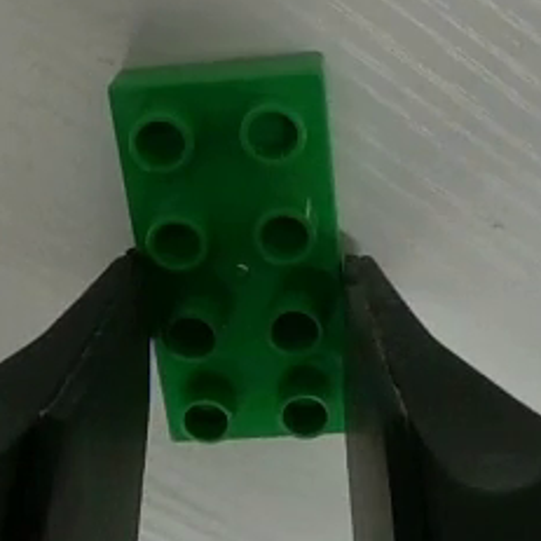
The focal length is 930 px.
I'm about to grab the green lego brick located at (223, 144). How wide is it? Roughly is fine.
0.03 m
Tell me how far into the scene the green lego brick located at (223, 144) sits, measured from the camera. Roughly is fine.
0.13 m
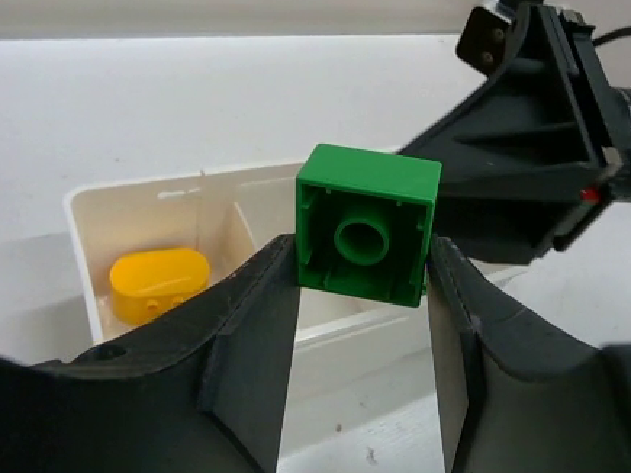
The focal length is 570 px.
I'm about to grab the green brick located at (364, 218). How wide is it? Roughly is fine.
0.03 m
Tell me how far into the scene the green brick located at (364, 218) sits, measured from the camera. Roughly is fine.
0.13 m
